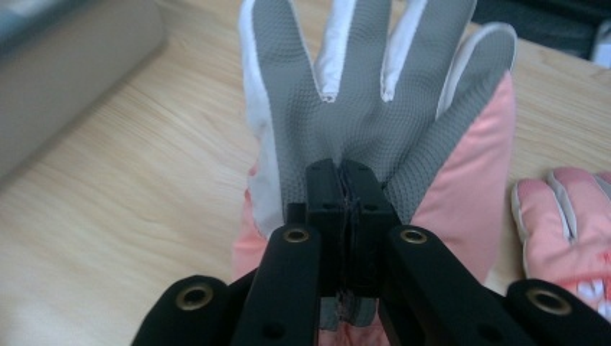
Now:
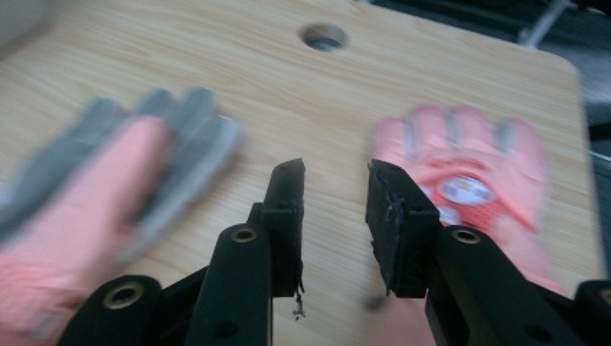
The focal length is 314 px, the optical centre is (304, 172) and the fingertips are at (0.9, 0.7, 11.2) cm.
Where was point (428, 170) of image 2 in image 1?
[597, 263]
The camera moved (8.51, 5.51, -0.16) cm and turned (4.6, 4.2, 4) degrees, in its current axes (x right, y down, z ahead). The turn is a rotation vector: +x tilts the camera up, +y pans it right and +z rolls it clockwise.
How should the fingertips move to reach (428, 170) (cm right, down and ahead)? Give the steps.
Match in image 1: (597, 263)
Lens distortion: small
Corrected for the turn = (597, 263) rotated by (-4.6, -4.2, -4) degrees = (569, 265)
Shift in x = 569 - 428 = 141 px
Pixels from centre = 569 - 304 = 265 px
Depth = (focal length * move right - pixels from centre * move ahead) / shift = (314 * 8.51 - 265 * (-0.16)) / 141 = (2672.14 - (-42.4)) / 141 = 2714.54 / 141 = 19.3 cm
Right of the camera = (x - centre x) * depth / focal length = (428 - 304) * 19.3 / 314 = 7.6 cm
Down from the camera = (y - centre y) * depth / focal length = (170 - 172) * 19.3 / 314 = -0.1 cm
From the fingertips = (right, down, depth) - fingertips = (7.6, -0.1, 19.3) - (0.9, 0.7, 11.2) = (6.7, -0.8, 8.1) cm
Between the fingers? no
